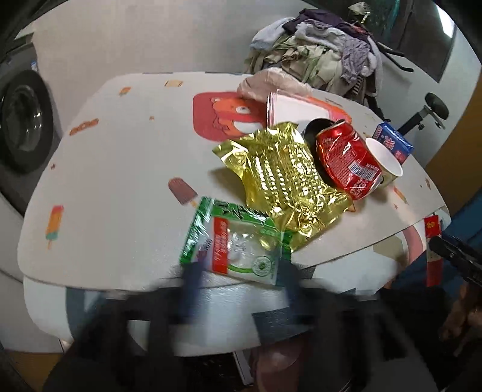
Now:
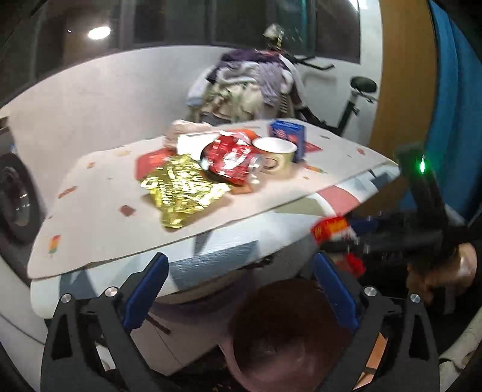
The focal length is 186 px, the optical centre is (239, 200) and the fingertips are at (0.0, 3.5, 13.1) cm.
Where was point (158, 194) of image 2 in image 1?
[249, 182]
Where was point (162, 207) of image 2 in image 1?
[262, 211]
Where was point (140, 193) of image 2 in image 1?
[209, 164]
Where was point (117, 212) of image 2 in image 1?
[167, 189]
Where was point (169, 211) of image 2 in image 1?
[275, 222]
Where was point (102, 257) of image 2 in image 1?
[142, 281]
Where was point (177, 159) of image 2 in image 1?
[281, 130]
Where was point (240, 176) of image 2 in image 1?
[356, 190]
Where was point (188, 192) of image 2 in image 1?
[304, 198]
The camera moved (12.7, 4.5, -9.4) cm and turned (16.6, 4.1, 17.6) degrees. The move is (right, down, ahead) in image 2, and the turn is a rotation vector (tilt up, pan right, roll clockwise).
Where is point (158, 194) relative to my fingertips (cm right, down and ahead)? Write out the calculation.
Same point in image 1: (249, 182)
Lens distortion: too large to triangulate
Depth by eye ≈ 26.8 cm
Right of the camera ≈ -12.6 cm
Down from the camera ≈ -0.9 cm
Offset = (right, down, depth) − fingertips = (-12.6, -0.9, 26.8) − (0.0, 3.5, 13.1) = (-12.6, -4.4, 13.7) cm
Would the fingertips close on that exact spot? no
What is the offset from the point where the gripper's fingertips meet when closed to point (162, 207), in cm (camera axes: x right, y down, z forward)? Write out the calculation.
Same point in image 1: (262, 211)
Lens distortion: small
Corrected for the turn = (262, 211) rotated by (-16.6, -4.1, -17.6) degrees = (260, 260)
Shift in x = 260 − 162 = 98 px
Pixels from centre = 260 − 239 = 21 px
Depth = (focal length × move right − pixels from centre × move ahead) ÷ shift = (186 × 12.7 − 21 × (-9.4)) ÷ 98 = (2362.2 − (-197.4)) ÷ 98 = 2559.6 ÷ 98 = 26.1 cm
Right of the camera ≈ -11.6 cm
Down from the camera ≈ 1.1 cm
Offset = (right, down, depth) − fingertips = (-11.6, 1.1, 26.1) − (0.0, 3.5, 13.1) = (-11.6, -2.4, 13.0) cm
Would the fingertips close on that exact spot? no
